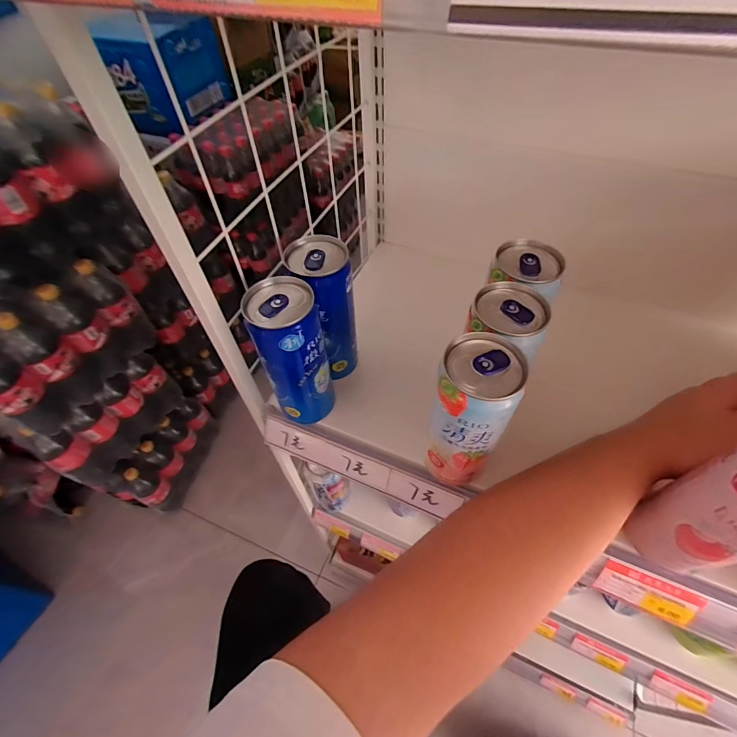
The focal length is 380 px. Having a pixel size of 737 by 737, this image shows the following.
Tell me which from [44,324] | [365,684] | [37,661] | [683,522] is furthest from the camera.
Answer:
[37,661]

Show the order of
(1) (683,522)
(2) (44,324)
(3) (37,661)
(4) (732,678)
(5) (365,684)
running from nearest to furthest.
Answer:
(5) (365,684) < (1) (683,522) < (4) (732,678) < (2) (44,324) < (3) (37,661)

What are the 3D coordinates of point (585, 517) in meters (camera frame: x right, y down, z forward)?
(0.146, 0.100, 0.254)

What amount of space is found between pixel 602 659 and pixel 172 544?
107.6 centimetres

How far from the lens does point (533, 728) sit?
0.815 meters

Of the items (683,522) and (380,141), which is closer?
(683,522)

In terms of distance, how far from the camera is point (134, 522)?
1.116 meters

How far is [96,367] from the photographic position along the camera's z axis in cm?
79.7

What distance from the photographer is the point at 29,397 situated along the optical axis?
0.672 metres

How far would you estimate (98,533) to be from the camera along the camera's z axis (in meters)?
1.093

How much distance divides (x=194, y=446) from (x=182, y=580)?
383mm

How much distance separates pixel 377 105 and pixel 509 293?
0.293 meters

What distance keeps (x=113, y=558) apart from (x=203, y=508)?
0.255m

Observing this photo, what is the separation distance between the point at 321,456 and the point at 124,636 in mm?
1120

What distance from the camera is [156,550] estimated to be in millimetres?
1087

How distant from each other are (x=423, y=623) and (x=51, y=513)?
4.162ft

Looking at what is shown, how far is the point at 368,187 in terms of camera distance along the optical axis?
19.21 inches

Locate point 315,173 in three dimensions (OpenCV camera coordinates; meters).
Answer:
(-0.197, -0.718, 1.382)

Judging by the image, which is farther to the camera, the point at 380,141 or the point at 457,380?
the point at 380,141

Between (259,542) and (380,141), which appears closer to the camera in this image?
(380,141)

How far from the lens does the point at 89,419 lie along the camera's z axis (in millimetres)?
876

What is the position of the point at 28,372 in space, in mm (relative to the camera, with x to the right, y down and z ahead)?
(-629, 8, 694)

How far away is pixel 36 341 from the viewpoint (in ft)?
2.293
